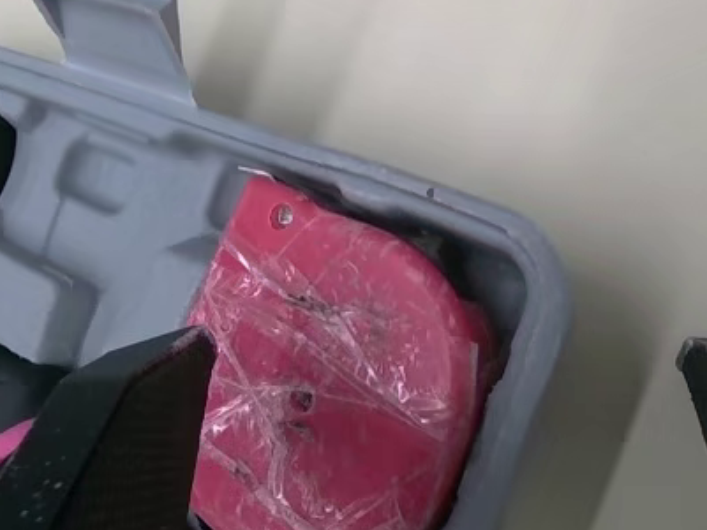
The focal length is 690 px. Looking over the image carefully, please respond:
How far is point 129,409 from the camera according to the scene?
7.1cm

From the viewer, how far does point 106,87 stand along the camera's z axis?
151mm

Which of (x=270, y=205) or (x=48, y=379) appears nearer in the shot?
(x=270, y=205)

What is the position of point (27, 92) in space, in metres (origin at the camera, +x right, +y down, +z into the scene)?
(-0.077, -0.040, 0.169)

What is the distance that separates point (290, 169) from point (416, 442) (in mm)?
54

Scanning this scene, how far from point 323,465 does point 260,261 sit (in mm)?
38

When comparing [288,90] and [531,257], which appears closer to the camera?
[531,257]

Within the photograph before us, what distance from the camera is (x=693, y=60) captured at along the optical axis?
11.4cm

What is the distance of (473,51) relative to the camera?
0.439ft

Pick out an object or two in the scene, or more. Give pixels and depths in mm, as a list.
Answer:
- grey tool case [540,301]: 97 mm

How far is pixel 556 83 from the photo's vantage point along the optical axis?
0.124 metres

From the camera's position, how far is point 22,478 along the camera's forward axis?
6.2cm

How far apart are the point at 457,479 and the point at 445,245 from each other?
0.122 ft

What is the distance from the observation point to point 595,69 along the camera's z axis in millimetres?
122

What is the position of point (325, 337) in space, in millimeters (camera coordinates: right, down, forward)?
(-5, 12, 115)

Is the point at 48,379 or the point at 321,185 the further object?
the point at 48,379

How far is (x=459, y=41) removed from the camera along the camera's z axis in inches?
5.35

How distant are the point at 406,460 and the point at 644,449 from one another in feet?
0.126
